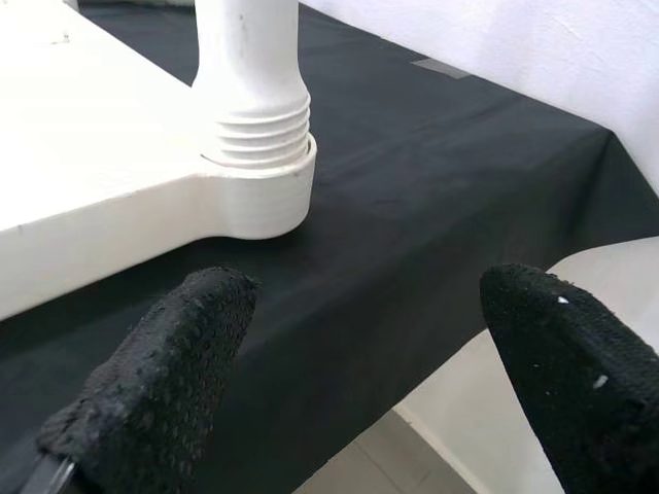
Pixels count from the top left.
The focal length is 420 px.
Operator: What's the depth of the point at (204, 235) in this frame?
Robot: I'd estimate 182 mm.
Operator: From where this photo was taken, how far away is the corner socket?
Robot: Depth: 175 mm.
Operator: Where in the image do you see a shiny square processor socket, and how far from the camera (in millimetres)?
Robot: I can't see the shiny square processor socket here.
